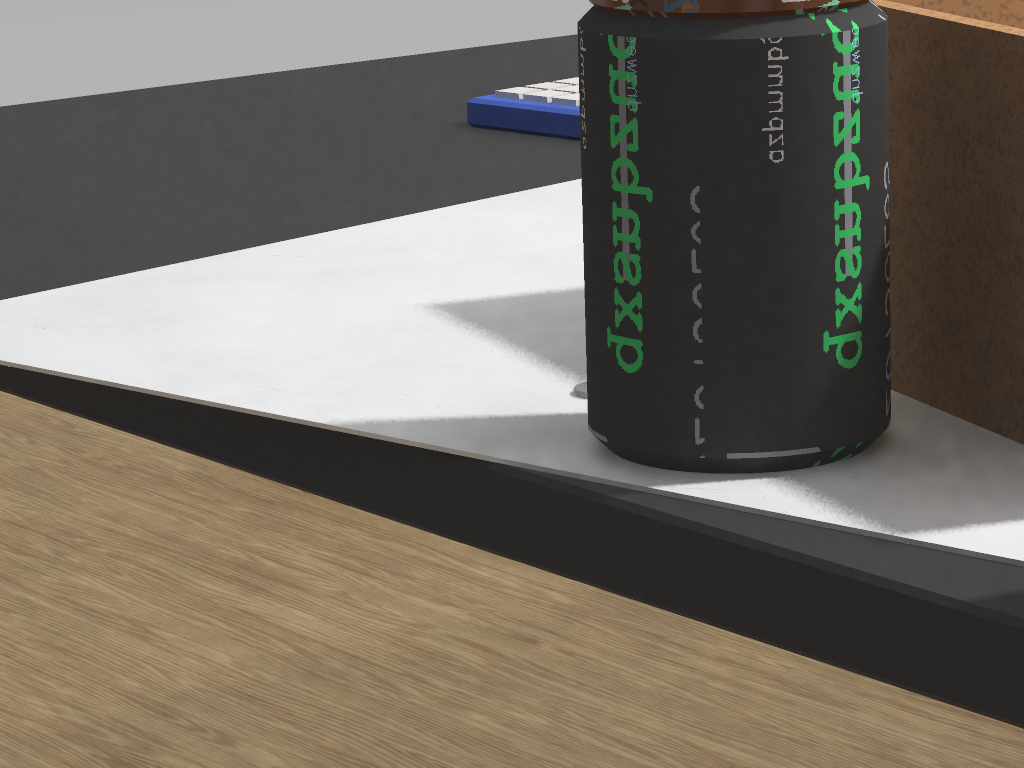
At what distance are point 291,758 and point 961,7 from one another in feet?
5.75

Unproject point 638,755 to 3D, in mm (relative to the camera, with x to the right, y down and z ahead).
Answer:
(102, 299, 2912)

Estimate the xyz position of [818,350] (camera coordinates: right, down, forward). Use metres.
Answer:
(0.087, -0.010, 1.028)

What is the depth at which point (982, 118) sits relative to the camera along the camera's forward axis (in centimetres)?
106.2

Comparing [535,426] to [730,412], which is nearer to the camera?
[730,412]

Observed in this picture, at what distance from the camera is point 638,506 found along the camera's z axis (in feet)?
3.32

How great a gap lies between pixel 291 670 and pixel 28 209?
1.68 metres

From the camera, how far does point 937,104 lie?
3.566 ft

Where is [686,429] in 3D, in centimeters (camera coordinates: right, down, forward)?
(5.0, 1.3, 103.2)

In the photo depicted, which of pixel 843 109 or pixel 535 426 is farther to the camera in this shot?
pixel 535 426

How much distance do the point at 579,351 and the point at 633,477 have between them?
17.3 cm

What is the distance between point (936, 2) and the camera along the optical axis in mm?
1265

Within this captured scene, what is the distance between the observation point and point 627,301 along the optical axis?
1.03 meters

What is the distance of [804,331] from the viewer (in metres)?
1.02

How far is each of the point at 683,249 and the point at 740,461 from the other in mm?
63

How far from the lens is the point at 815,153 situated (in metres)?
1.02

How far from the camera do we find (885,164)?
104.3 centimetres

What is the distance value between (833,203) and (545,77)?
0.85 meters

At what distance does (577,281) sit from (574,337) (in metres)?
0.10

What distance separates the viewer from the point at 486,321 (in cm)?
125.8
